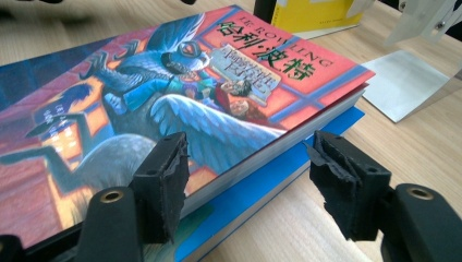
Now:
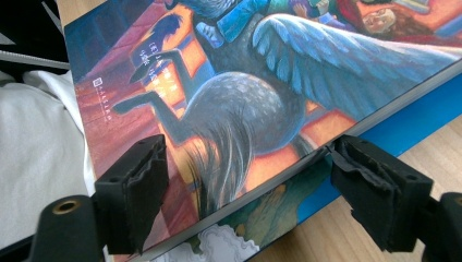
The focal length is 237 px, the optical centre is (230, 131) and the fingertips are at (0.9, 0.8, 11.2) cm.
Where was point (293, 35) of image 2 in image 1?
[182, 110]
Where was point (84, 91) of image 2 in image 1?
out of view
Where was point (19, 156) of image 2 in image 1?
out of view
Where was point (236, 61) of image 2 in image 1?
[135, 126]
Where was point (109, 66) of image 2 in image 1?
[5, 120]
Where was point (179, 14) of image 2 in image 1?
[90, 85]
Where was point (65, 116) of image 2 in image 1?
out of view
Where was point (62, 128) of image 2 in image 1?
out of view
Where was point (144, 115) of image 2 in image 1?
[33, 167]
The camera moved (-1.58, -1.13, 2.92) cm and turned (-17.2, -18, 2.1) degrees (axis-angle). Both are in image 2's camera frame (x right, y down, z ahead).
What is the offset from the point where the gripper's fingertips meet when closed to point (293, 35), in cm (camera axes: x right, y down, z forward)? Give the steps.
In image 1: (182, 110)
Lens distortion: small
Without the rotation = (182, 110) rotated by (17.2, 18, -2.1) degrees = (255, 35)
Parallax in x = 255 - 293 = -38 px
Pixels from centre = 255 - 230 = 25 px
Depth = (focal length · move right - pixels from centre · move ahead) / parallax = (237 · (-1.58) - 25 · 2.92) / (-38) = (-374.46 - 73) / (-38) = -447.46 / (-38) = 11.8 cm
Right of the camera = (x - centre x) · depth / focal length = (293 - 230) · 11.8 / 237 = 3.1 cm
Down from the camera = (y - centre y) · depth / focal length = (35 - 131) · 11.8 / 237 = -4.8 cm
Offset = (right, down, depth) - fingertips = (3.1, -4.8, 11.8) - (0.9, 0.8, 11.2) = (2.2, -5.6, 0.6) cm
Between the fingers? no
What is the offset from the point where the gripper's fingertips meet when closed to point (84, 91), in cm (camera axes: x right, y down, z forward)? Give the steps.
In image 1: out of view, so can't triangulate
Depth ≈ 13.2 cm
Right of the camera = (x - centre x) · depth / focal length = (84 - 230) · 13.2 / 237 = -8.1 cm
Down from the camera = (y - centre y) · depth / focal length = (91 - 131) · 13.2 / 237 = -2.2 cm
Offset = (right, down, depth) - fingertips = (-8.1, -2.2, 13.2) - (0.9, 0.8, 11.2) = (-9.0, -3.0, 2.0) cm
Between the fingers? no
